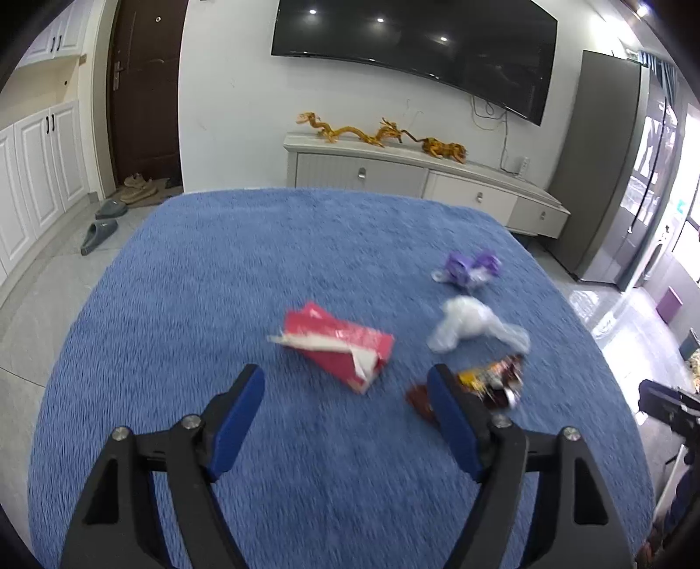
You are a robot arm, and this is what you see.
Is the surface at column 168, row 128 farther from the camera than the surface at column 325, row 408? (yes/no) yes
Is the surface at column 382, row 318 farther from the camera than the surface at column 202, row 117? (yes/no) no
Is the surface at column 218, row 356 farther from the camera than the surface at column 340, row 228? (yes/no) no
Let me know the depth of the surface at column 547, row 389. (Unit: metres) 0.179m
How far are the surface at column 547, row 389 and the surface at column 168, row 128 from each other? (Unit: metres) 2.330m
